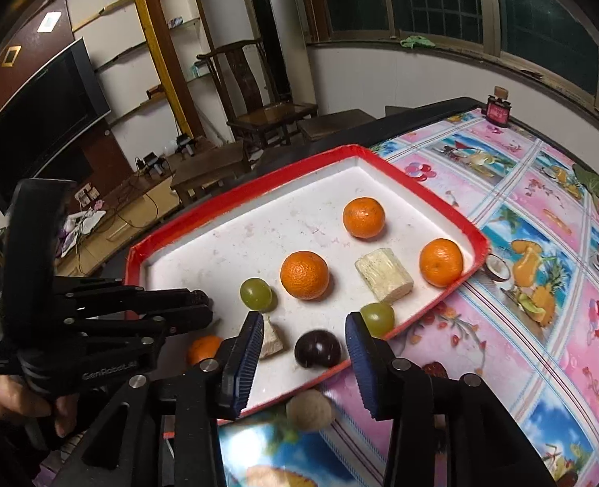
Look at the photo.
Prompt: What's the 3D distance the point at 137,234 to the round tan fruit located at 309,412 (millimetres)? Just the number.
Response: 1763

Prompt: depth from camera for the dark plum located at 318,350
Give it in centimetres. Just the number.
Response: 13.9

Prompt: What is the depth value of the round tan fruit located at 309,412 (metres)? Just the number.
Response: 0.113

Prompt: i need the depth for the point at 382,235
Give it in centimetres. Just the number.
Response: 21.7

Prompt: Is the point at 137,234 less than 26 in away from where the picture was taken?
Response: Nope

